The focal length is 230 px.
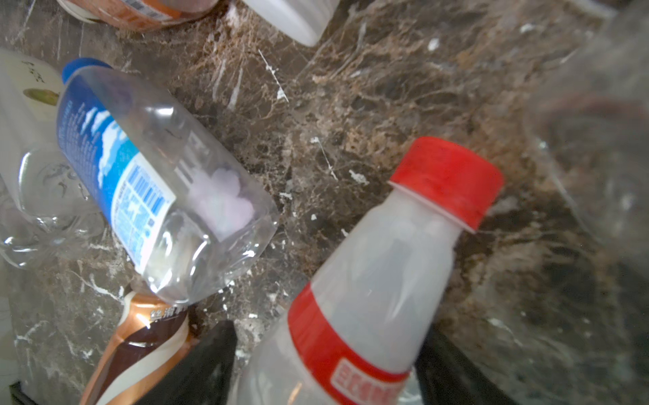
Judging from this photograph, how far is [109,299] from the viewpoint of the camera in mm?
224

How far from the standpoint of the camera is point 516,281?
0.268 feet

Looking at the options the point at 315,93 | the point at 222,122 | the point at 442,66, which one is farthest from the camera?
the point at 222,122

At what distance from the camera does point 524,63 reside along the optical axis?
77 mm

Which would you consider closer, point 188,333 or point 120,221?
point 120,221

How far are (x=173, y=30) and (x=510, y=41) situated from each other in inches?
7.68

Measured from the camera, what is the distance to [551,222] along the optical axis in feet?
0.251

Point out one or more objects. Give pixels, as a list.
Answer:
- white red-capped bottle (369,280)

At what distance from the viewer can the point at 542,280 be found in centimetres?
7.8

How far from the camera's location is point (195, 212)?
8.6 centimetres

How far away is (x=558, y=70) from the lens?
0.074 metres

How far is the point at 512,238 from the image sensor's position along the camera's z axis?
0.267 ft

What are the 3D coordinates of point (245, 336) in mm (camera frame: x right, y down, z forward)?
(-50, 81, 143)

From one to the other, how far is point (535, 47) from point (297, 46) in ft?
0.316

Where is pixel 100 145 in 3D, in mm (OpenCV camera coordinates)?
(-96, -22, 97)

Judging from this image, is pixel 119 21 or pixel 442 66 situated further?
pixel 119 21

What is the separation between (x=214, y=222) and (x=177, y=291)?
33 millimetres
